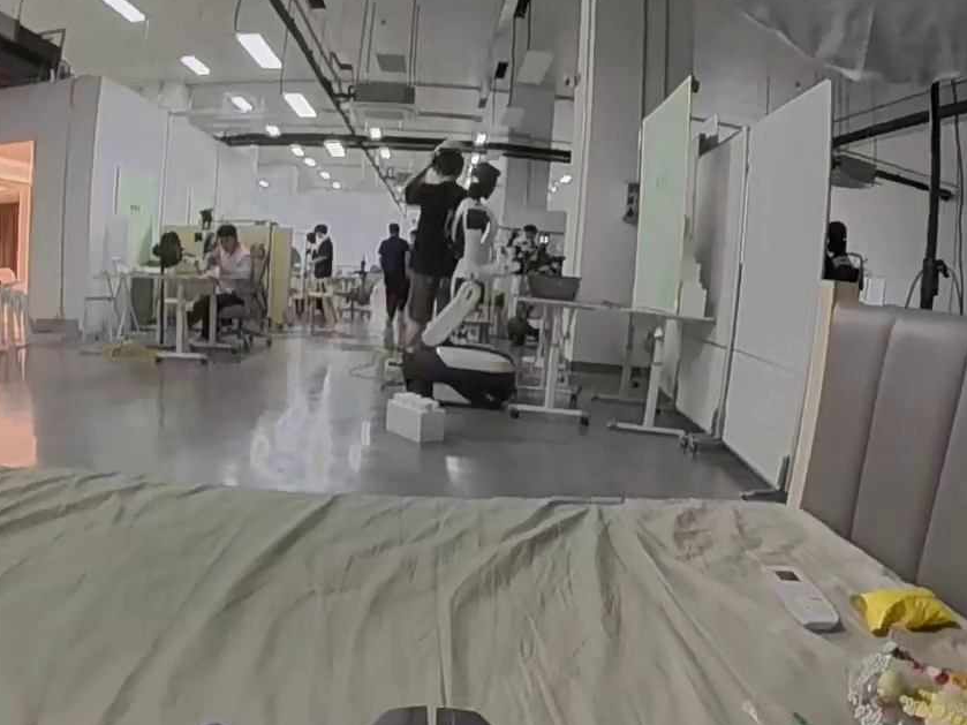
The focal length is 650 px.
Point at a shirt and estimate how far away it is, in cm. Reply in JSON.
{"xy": [438, 198], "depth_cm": 402.6}
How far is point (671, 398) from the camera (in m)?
4.371
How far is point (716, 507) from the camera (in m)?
0.988
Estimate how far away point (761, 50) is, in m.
5.601
